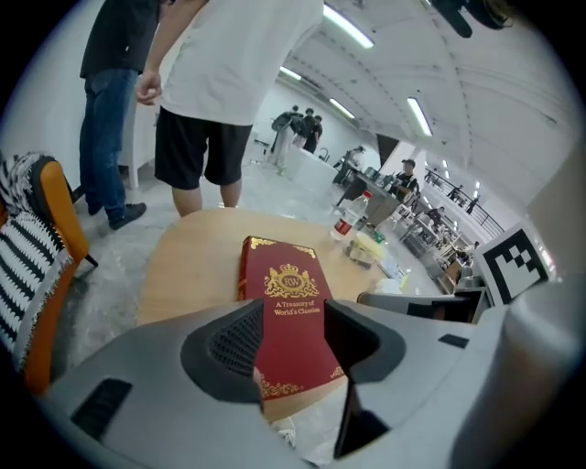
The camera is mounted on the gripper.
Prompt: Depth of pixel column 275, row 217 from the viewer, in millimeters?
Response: 476

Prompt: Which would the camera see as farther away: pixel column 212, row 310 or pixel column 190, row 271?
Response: pixel column 190, row 271

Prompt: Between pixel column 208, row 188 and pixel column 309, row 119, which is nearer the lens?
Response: pixel column 208, row 188

